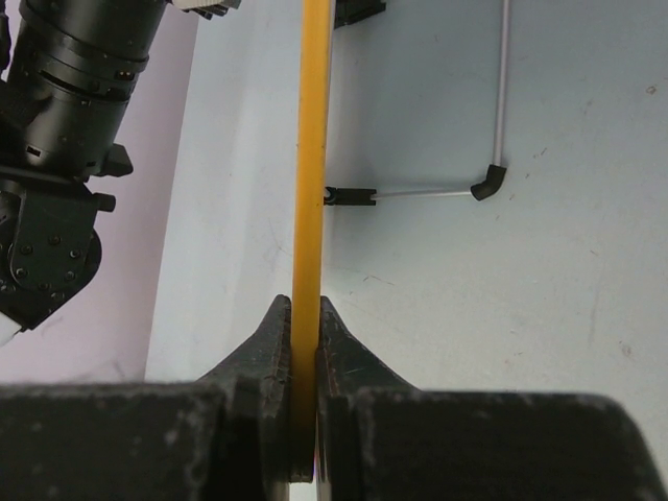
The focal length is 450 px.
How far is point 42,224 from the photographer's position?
0.218m

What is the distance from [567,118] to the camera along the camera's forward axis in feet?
0.869

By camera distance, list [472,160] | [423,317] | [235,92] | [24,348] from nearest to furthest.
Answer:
[472,160] < [423,317] < [235,92] < [24,348]

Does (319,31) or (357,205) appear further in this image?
(357,205)

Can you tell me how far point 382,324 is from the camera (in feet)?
1.148

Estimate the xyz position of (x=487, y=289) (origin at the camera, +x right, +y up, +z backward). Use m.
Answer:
(0.098, -0.025, -0.293)

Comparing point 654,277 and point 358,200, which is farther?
point 358,200

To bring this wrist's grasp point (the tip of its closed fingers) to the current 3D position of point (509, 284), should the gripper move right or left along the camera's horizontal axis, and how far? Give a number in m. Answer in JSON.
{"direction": "right", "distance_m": 0.118}

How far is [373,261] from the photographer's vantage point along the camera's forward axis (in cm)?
35.8

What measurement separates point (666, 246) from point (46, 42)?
31.4cm

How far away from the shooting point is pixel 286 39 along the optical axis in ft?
1.469

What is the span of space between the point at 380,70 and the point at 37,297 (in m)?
0.289

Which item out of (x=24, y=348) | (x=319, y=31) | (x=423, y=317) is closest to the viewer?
(x=319, y=31)

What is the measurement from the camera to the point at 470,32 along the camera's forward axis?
30.7 centimetres

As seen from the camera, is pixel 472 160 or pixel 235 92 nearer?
pixel 472 160

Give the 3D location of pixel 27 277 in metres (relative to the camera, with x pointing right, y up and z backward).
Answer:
(-0.161, -0.014, -0.224)

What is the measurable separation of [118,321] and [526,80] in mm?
645

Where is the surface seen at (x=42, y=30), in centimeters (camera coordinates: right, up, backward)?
(-13.4, 10.1, -19.6)

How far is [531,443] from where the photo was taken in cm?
3.3

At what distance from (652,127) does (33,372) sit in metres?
0.742

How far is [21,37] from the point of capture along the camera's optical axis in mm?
202

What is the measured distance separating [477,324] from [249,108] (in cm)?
33.3

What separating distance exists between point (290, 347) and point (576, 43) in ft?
0.858

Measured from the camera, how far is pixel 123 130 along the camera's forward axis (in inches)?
24.62

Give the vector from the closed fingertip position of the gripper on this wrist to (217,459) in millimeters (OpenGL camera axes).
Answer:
(2, 3, 116)

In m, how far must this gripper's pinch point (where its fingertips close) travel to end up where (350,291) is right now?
0.227

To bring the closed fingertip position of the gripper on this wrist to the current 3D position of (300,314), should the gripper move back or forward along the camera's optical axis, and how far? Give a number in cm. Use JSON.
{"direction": "back", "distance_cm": 4.7}
